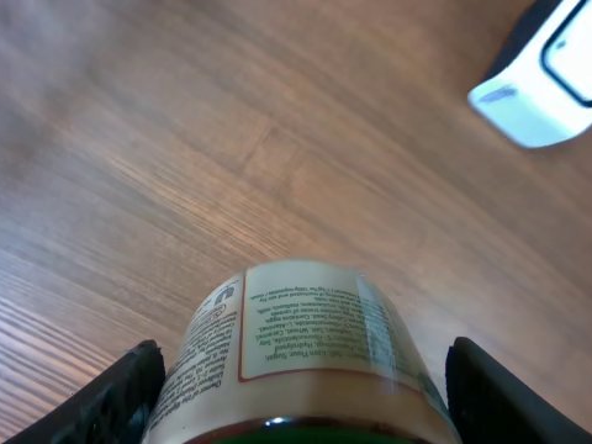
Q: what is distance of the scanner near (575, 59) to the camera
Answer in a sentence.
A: Relative to the camera, the scanner near (575, 59) sits at a depth of 30 cm.
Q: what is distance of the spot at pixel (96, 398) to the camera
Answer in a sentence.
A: Relative to the camera, the spot at pixel (96, 398) sits at a depth of 7 cm.
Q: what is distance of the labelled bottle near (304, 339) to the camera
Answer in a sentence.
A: Relative to the camera, the labelled bottle near (304, 339) sits at a depth of 7 cm.
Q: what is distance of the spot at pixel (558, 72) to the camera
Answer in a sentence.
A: Relative to the camera, the spot at pixel (558, 72) sits at a depth of 30 cm.
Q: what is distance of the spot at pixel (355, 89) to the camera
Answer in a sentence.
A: Relative to the camera, the spot at pixel (355, 89) sits at a depth of 34 cm.
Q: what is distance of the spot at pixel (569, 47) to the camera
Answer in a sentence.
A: Relative to the camera, the spot at pixel (569, 47) sits at a depth of 30 cm.
